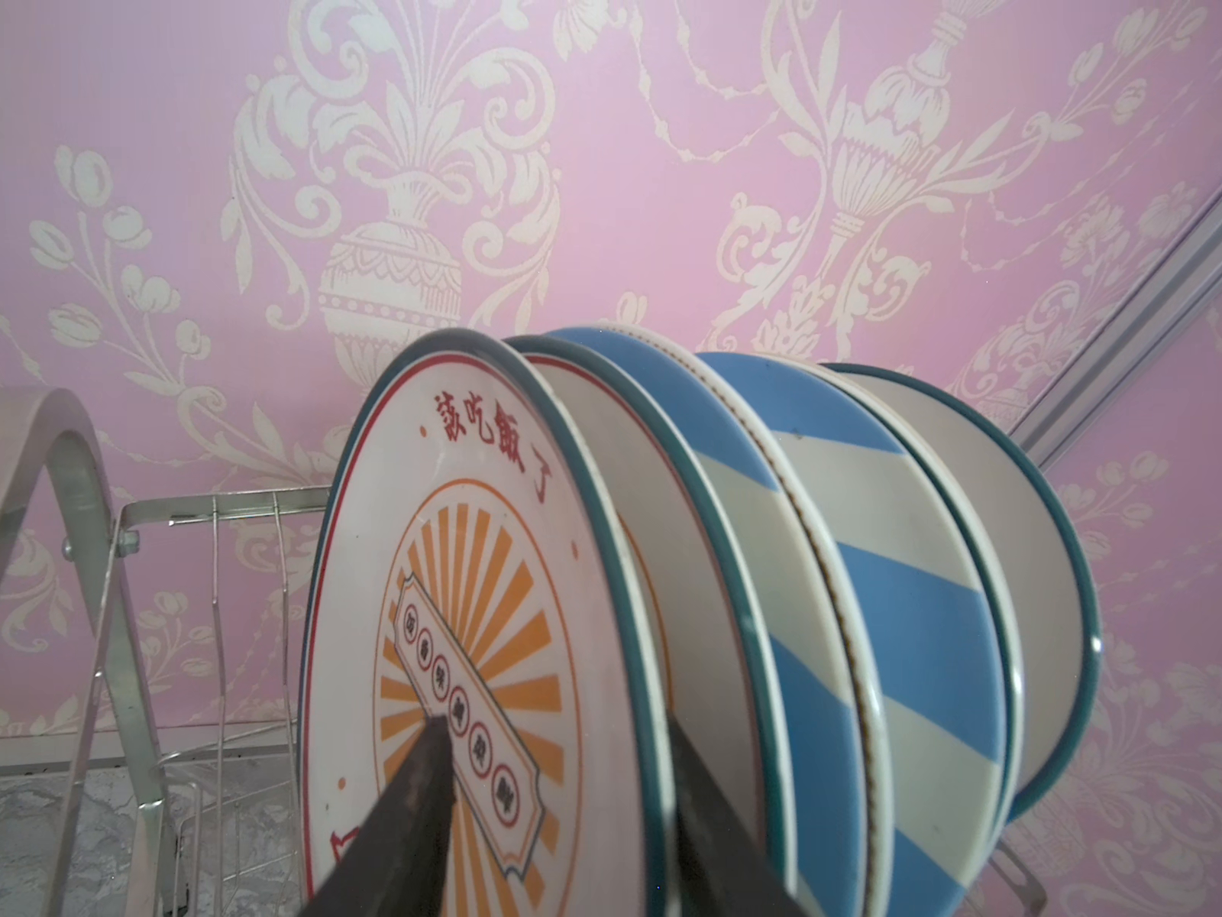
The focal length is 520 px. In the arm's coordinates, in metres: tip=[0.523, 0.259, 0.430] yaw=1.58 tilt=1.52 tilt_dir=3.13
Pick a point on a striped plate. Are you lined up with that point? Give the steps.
Striped plate: at (911, 565)
Spot straight below the gripper: (540, 741)
Offset right in the image: about 0.098 m
Offset up in the image: about 0.048 m
Image right, in the arm's axes = (cos(yaw), sin(yaw)) = (cos(1.58), sin(1.58)) = (-0.009, 1.000)
Image up, in the arm's axes = (-sin(yaw), cos(yaw)) = (-1.000, -0.009)
Move = offset right * image right + offset up * image up = 0.098 * (-0.009, 1.000) + 0.048 * (-1.000, -0.009) = (-0.049, 0.098) m
Goal = tip + move = (0.523, 0.259) + (-0.049, 0.098) = (0.474, 0.357) m
Length of the move = sqrt((-0.049)^2 + 0.098^2) = 0.110 m
Lined up (within 0.02 m)? 0.110 >= 0.02, so no
